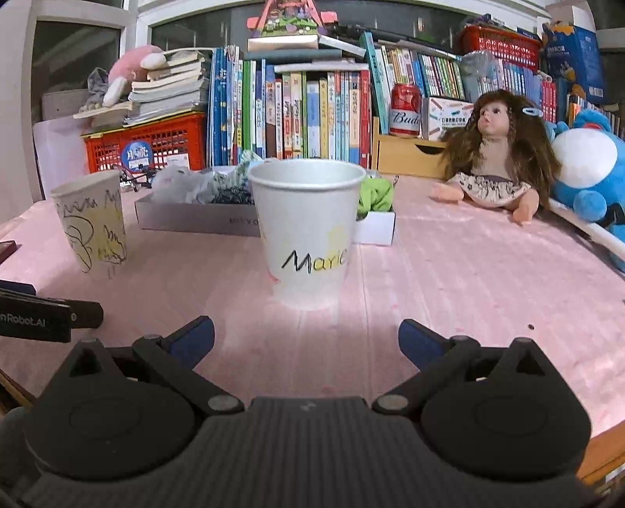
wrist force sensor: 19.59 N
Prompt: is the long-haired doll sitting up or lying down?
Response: It's sitting up.

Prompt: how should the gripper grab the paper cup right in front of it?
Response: Close gently around its sides and keep it upright, since paper crushes easily.

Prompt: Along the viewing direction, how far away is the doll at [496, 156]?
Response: 0.400 m

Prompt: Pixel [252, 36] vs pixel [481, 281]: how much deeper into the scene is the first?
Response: 0.331 m

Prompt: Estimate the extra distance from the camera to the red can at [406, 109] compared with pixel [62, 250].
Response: 0.252 m

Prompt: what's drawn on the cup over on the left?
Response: It has hand-drawn black and yellow scribbles, including a zigzag line near the top.

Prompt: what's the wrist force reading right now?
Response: 19.59 N

